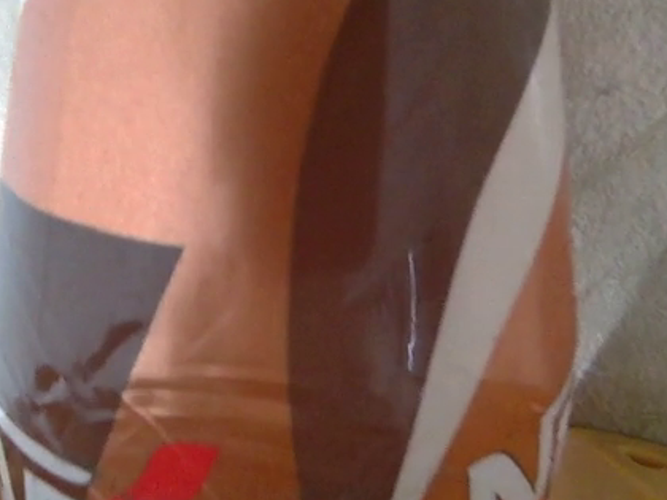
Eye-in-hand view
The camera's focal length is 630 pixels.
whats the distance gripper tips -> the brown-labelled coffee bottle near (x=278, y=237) About 5.1 cm.
